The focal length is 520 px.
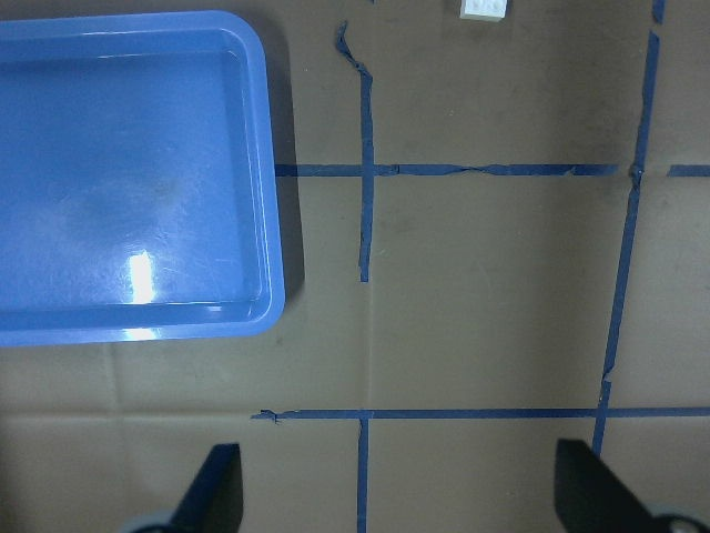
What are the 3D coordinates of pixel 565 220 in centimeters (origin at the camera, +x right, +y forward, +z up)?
(18.6, 46.2, 4.1)

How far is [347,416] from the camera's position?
0.514 meters

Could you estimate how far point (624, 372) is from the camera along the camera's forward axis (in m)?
0.503

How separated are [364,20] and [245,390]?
0.352 m

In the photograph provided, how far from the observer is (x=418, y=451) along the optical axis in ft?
1.721

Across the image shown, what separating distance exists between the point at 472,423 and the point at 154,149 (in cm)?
39.4

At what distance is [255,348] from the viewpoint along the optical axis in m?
0.494

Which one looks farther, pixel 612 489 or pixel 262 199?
pixel 262 199

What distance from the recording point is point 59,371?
50.1 cm

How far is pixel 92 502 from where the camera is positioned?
1.775 feet

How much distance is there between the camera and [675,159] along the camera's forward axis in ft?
1.473

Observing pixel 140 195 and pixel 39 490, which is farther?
pixel 39 490

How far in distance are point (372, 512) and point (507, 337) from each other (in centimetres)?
23.6

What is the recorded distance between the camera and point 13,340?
46.5cm

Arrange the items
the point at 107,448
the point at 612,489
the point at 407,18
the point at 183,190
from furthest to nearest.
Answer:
1. the point at 107,448
2. the point at 183,190
3. the point at 407,18
4. the point at 612,489

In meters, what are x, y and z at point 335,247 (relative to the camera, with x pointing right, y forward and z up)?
(-0.020, 0.467, 0.018)

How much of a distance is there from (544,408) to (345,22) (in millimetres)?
401

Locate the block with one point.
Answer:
[483, 8]
